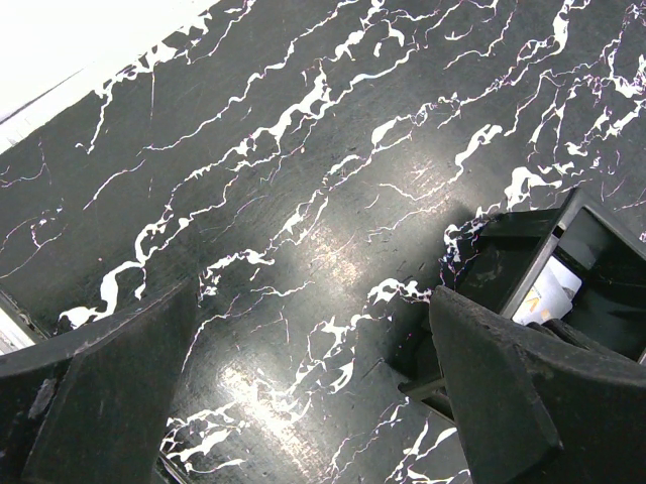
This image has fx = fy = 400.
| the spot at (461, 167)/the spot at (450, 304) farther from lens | The spot at (461, 167) |
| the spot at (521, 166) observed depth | 33.5 centimetres |
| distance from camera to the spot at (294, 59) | 29.8 centimetres |
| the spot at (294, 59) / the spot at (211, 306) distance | 19.5 centimetres |
